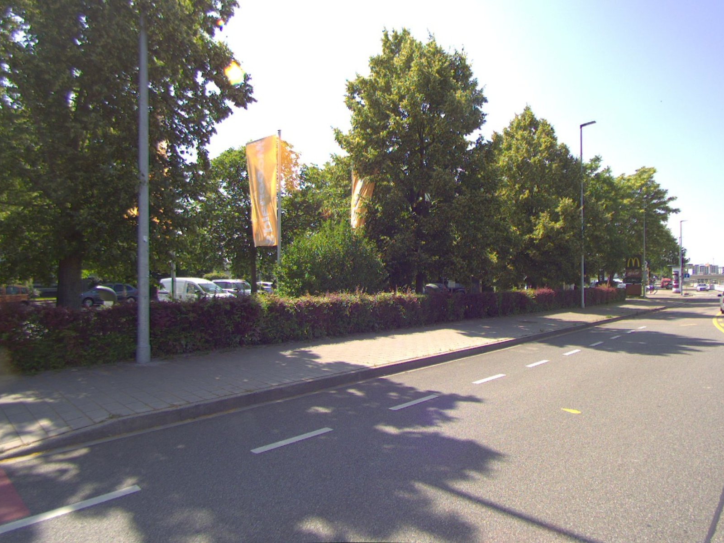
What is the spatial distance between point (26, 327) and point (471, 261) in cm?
1539

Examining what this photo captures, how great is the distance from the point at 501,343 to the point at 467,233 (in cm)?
558

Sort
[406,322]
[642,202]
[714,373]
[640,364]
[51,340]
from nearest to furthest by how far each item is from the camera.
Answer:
[51,340], [714,373], [640,364], [406,322], [642,202]

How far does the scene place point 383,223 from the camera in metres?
16.5

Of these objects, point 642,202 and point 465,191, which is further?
point 642,202

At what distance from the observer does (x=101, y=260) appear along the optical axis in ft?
26.9

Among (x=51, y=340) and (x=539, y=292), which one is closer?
(x=51, y=340)

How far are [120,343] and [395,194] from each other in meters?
10.3

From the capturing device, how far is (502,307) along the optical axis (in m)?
18.3

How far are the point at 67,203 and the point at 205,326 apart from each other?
3.35 m

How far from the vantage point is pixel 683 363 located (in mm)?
8227

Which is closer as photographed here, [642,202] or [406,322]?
[406,322]

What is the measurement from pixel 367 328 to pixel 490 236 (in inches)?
330

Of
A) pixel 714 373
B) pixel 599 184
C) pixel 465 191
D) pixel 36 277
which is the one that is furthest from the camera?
pixel 599 184

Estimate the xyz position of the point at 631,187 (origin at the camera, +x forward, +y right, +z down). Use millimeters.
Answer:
(47028, 28478, -8557)

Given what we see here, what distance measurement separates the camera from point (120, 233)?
806 cm

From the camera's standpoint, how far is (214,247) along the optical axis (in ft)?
60.4

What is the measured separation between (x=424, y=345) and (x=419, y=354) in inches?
39.1

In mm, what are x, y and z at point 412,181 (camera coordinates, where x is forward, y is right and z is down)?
(16023, 1816, -3101)

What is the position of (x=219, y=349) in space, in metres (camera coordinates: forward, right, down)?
(8.65, -2.76, 1.45)

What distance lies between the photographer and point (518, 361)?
8.60 meters

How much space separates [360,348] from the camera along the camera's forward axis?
9.10m

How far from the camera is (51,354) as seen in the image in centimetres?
677
